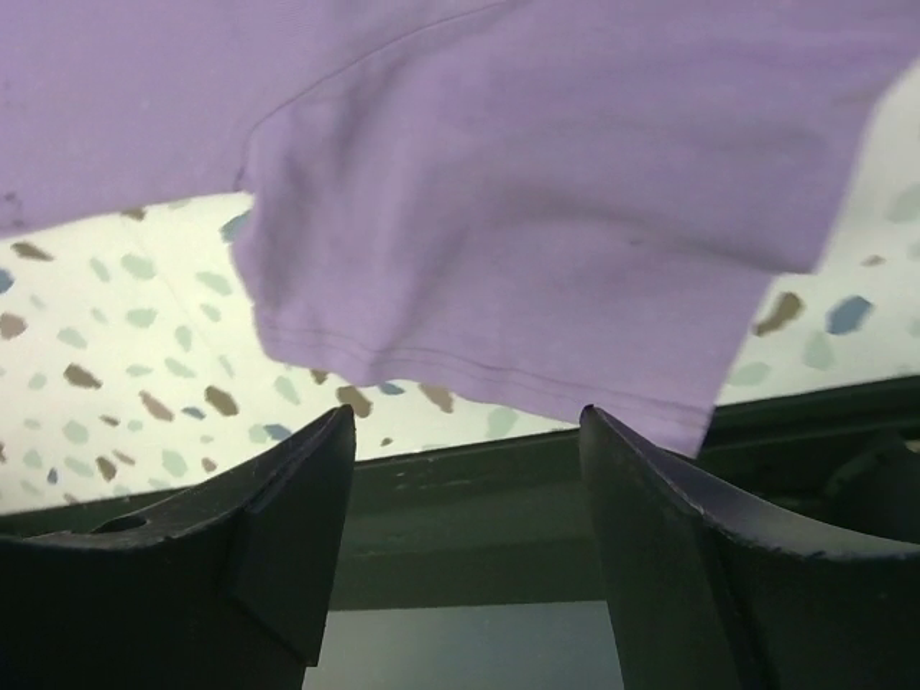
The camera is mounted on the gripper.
Relative to the gripper, how far over to the left or right is the lavender cloth at column 532, row 204?
(a) right: 2.2 cm (b) left: 2.2 cm
Answer:
(a) right: 2.2 cm
How far does the TCP still need to travel forward to reach the level of the lavender cloth at column 532, row 204?
(a) 8.1 cm (b) 3.9 cm
Answer:
(a) 8.1 cm
